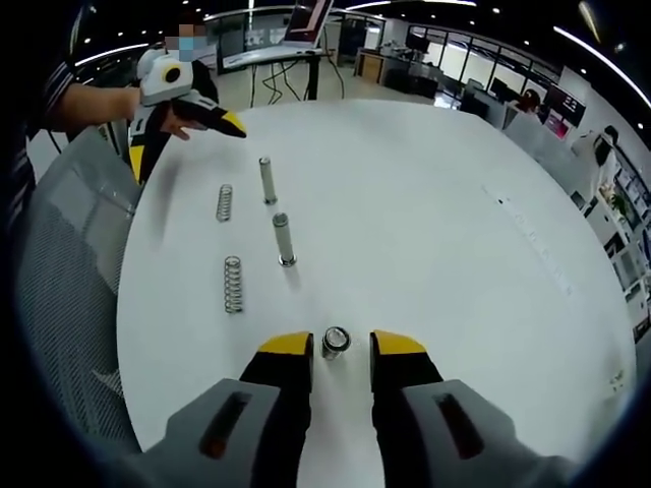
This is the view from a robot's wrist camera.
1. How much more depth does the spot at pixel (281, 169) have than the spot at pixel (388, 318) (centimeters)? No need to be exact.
~12 cm
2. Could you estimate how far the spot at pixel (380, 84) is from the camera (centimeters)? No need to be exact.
~395 cm
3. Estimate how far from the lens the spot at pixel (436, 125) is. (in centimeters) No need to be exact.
~49 cm
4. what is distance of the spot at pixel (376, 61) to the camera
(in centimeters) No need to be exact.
~352 cm
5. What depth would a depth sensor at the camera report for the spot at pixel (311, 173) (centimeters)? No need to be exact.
~29 cm
